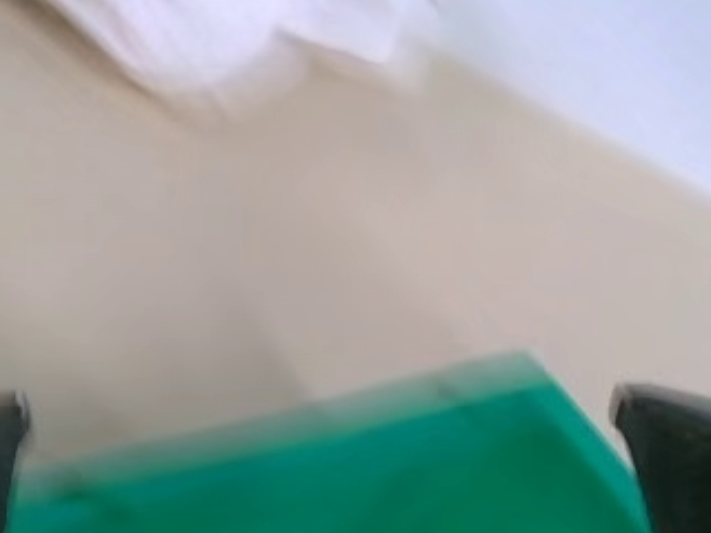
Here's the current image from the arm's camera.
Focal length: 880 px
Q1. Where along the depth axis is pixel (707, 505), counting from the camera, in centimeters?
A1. 8.3 centimeters.

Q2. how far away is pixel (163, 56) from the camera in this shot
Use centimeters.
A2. Roughly 38.8 centimeters from the viewpoint.

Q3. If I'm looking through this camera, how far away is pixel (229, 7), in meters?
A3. That's 0.393 meters.

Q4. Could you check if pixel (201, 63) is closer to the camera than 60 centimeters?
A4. yes

